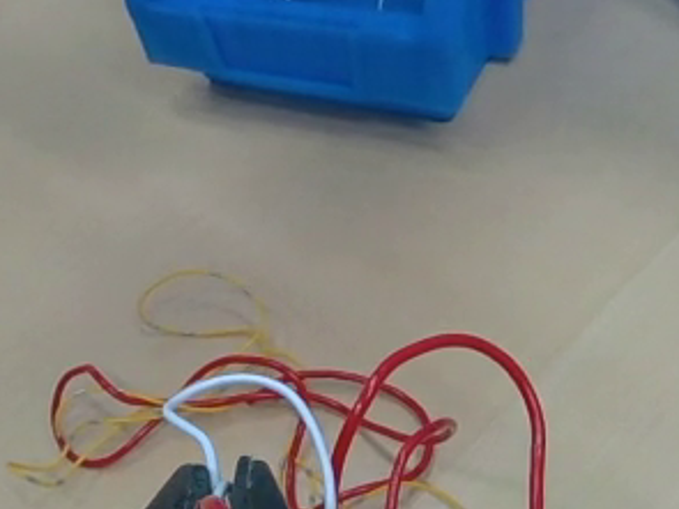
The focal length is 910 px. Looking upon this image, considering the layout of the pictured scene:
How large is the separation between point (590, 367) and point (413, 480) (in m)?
0.07

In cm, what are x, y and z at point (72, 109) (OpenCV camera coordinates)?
(-13.1, -7.1, 44.8)

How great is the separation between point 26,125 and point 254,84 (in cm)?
12.8

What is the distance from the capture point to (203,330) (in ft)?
1.12

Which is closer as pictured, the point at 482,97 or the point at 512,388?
the point at 512,388

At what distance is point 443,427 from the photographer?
0.959 ft

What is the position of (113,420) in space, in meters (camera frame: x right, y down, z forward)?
(-0.082, 0.060, 0.320)

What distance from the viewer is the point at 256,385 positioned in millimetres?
315

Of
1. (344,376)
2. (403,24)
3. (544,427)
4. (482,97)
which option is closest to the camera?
(544,427)

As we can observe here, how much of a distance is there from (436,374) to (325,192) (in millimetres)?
102

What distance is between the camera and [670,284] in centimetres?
31.9

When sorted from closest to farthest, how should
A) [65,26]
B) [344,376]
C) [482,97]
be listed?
[344,376] < [482,97] < [65,26]

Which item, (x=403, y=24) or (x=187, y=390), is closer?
(x=187, y=390)

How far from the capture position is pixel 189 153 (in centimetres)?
41.0

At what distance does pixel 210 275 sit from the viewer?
0.36 meters

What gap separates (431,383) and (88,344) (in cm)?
13.4

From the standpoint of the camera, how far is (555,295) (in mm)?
324

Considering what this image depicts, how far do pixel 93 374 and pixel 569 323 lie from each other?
17.1 cm

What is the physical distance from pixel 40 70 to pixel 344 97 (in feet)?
0.61

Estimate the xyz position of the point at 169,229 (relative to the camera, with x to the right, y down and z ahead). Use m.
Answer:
(-0.071, -0.010, 0.380)

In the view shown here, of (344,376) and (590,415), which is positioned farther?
(344,376)

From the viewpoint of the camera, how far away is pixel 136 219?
1.273 ft

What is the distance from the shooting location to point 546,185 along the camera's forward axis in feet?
1.18
